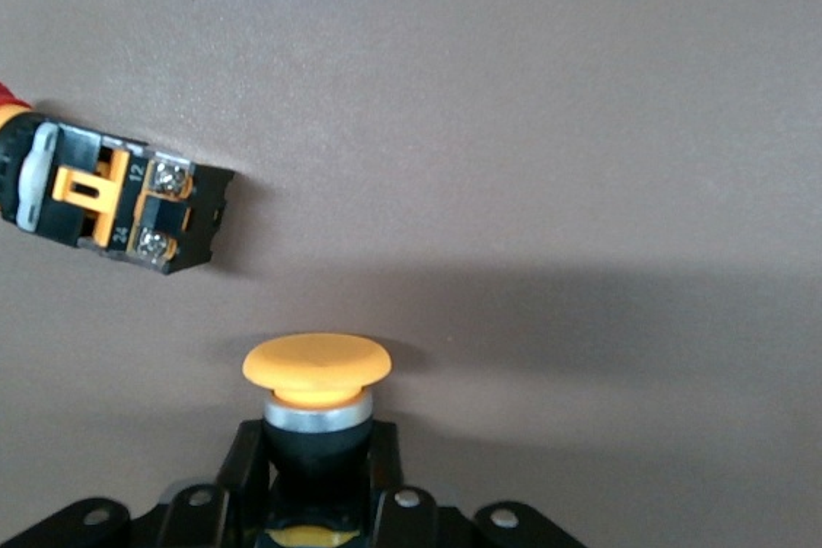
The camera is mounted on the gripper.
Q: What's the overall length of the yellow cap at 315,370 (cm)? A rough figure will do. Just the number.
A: 4
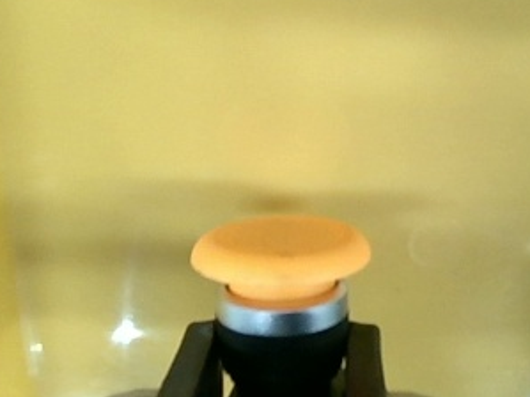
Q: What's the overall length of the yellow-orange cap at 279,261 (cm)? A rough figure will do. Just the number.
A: 4
